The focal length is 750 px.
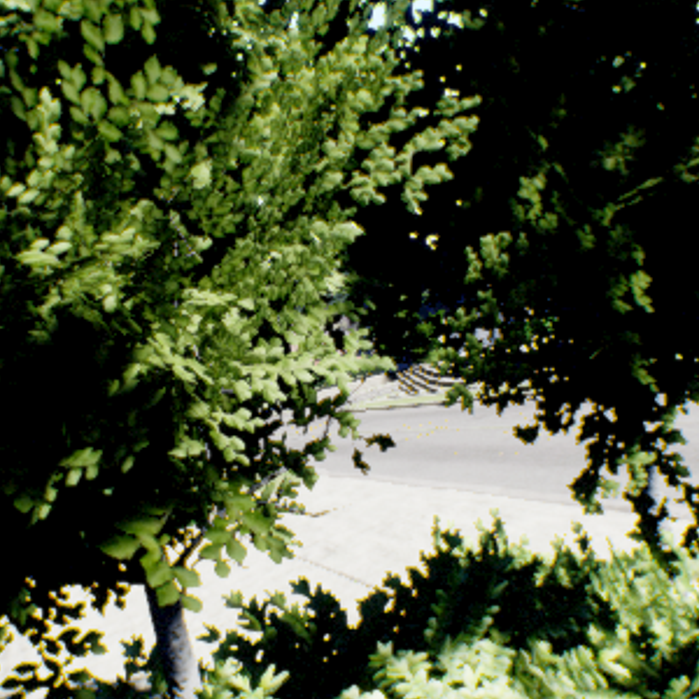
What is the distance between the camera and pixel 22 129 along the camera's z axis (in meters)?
2.91

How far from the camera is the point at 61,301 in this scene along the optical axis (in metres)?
2.36

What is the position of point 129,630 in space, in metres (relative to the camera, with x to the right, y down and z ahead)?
(-2.87, 3.61, 9.31)

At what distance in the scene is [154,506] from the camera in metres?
2.58

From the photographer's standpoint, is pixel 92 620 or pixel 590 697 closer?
pixel 590 697

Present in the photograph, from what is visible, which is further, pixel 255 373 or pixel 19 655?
pixel 19 655

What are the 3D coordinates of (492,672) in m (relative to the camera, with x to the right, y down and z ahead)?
(0.67, 1.58, 3.71)

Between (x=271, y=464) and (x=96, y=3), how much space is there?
1.84 meters

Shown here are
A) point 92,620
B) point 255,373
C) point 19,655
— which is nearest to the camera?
point 255,373

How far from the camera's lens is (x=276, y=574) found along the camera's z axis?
10413mm

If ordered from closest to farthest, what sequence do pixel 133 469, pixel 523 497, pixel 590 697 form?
pixel 133 469 → pixel 590 697 → pixel 523 497

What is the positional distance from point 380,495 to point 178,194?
11.7 metres

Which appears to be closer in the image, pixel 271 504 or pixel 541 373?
pixel 271 504

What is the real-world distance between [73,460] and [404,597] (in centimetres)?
259

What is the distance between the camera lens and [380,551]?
1027cm

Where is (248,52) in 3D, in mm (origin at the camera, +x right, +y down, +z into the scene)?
(-416, -1167, 2916)

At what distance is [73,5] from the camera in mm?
2497

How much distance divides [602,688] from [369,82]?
3.09m

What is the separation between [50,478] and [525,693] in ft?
8.65

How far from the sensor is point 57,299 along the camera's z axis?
91.0 inches

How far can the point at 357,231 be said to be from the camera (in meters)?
2.99

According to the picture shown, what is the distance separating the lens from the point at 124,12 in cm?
267

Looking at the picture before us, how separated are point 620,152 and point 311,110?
1914mm
